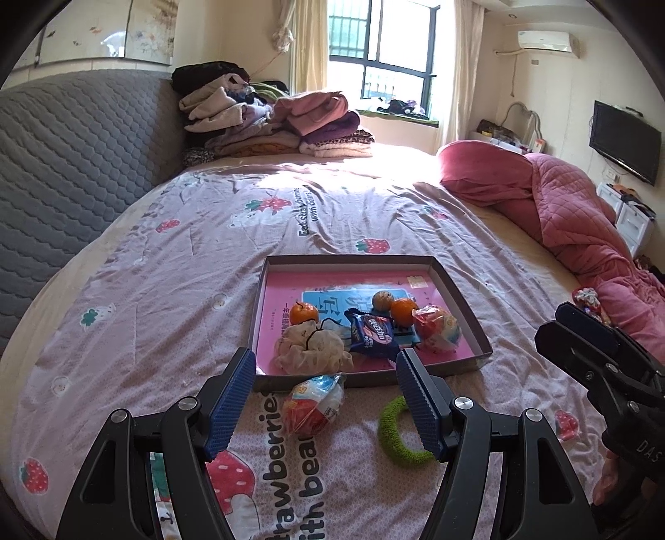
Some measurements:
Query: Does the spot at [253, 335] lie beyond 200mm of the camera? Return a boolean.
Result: true
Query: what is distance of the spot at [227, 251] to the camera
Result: Around 46.3cm.
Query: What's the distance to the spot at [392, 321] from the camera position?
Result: Its depth is about 34.0cm.
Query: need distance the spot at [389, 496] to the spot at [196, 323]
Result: Straight line: 31.9cm.
